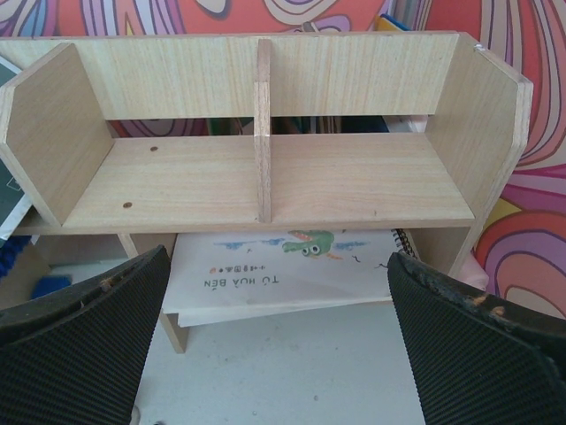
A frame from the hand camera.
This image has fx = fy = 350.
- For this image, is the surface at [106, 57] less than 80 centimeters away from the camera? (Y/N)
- Y
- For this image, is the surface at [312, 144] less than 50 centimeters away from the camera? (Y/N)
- Y
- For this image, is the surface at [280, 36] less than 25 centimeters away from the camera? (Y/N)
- N
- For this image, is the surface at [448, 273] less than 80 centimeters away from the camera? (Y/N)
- Y
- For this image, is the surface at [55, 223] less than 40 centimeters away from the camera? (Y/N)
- Y
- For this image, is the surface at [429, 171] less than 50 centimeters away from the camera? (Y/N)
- Y
